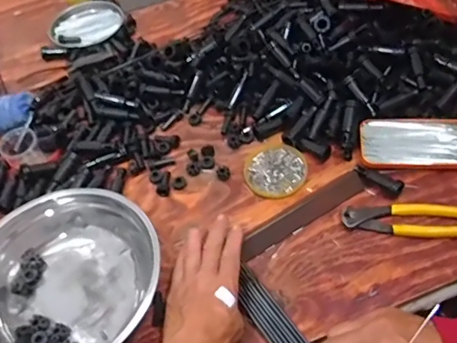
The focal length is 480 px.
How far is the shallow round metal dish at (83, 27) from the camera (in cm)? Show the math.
Endpoints: (48, 36), (127, 13)
Real size ≈ 15.1 cm
Size in the image = sqrt((127 - 48)^2 + (36 - 13)^2) = 82 px
Depth = focal length * real size / size in the image = 480 * 15.1 / 82 = 88.4 cm
